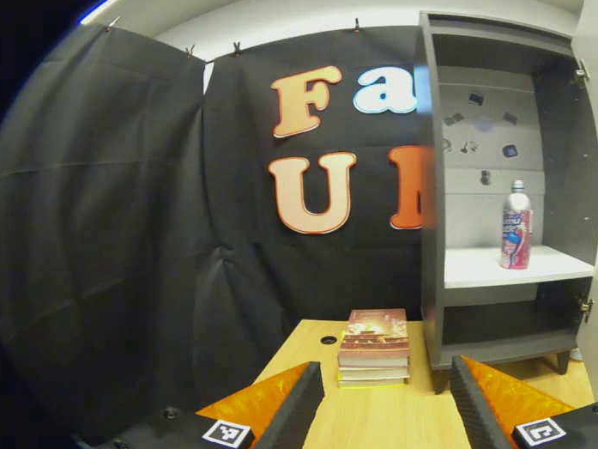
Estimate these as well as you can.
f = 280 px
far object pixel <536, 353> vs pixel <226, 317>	Pixel <226, 317>.
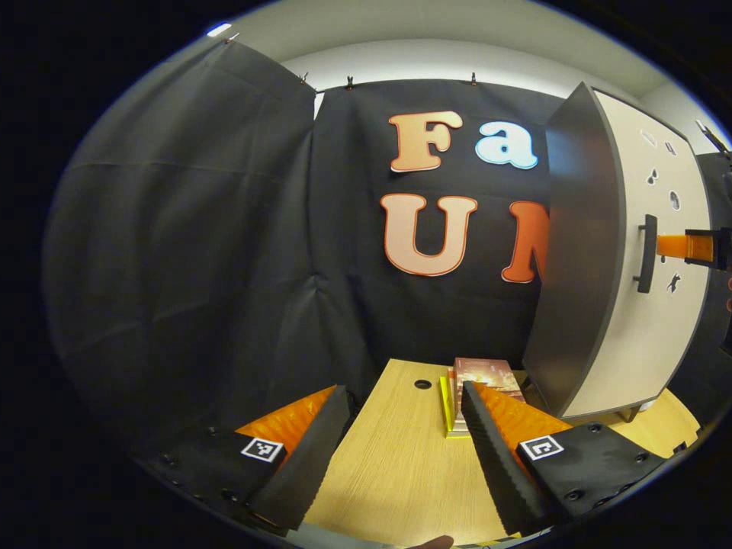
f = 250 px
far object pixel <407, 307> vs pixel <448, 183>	Pixel <407, 307>.
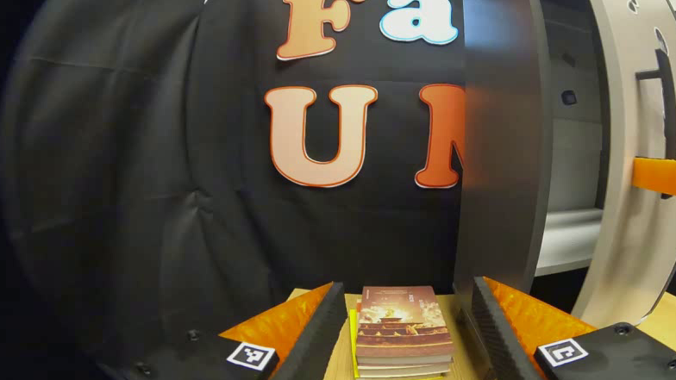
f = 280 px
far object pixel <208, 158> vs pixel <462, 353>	Pixel <208, 158>.
